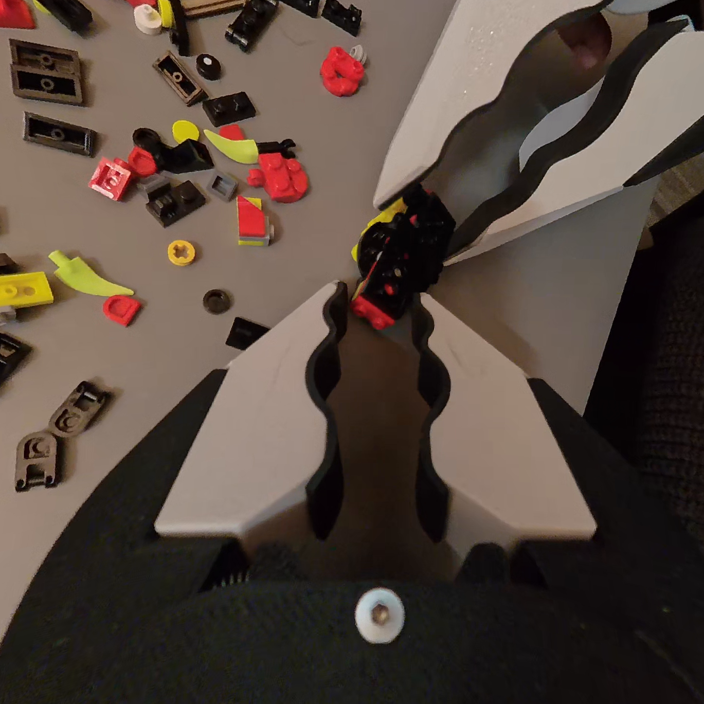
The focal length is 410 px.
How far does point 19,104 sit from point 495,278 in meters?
0.176

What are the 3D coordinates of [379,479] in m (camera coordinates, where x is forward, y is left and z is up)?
(0.150, -0.011, -0.045)

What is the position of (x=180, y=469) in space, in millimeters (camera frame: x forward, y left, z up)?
(77, 29, -20)

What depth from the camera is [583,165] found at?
0.118m

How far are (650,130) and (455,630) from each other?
0.452 ft

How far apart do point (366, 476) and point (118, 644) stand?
100mm

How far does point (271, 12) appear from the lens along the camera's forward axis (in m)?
0.156

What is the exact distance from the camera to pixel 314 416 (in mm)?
85

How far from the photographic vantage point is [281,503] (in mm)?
69

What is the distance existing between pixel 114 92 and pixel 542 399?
0.513 ft

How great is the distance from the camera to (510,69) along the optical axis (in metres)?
0.105

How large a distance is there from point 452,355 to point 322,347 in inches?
1.26

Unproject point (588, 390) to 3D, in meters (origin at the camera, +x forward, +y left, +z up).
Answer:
(0.195, -0.118, -0.019)

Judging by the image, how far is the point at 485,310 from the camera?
0.587 ft

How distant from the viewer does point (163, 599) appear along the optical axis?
2.33 inches

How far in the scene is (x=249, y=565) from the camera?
0.068m

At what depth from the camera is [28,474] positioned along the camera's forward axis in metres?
0.112
